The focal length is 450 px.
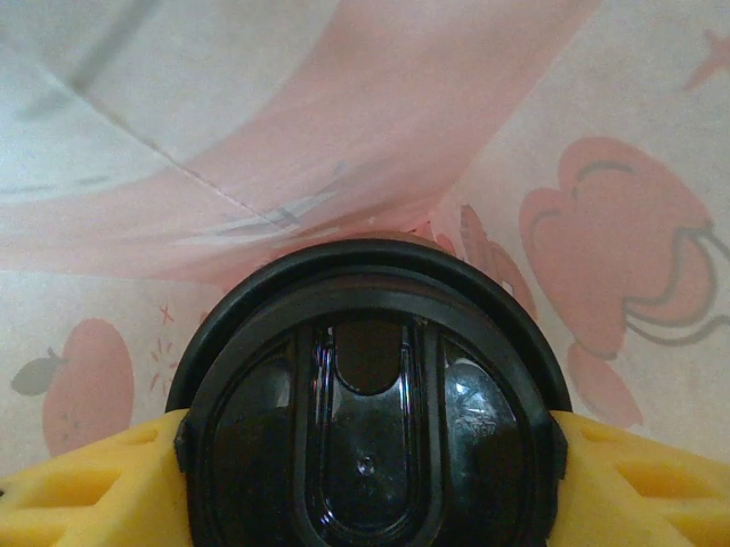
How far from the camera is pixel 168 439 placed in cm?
7.9

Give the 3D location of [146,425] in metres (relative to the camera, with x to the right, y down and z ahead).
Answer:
(-0.042, 0.029, 0.086)

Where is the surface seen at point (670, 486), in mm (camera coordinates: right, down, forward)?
(47, 33, 69)

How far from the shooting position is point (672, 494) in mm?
68

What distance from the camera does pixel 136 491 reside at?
0.065 metres

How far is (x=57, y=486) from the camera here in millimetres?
68

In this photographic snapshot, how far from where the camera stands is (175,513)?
3.01 inches

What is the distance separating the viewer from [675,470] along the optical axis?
0.069 metres

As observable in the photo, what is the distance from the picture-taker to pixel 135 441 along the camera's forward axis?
0.080 metres

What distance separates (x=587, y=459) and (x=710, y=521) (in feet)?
0.055

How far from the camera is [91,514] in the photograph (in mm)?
58
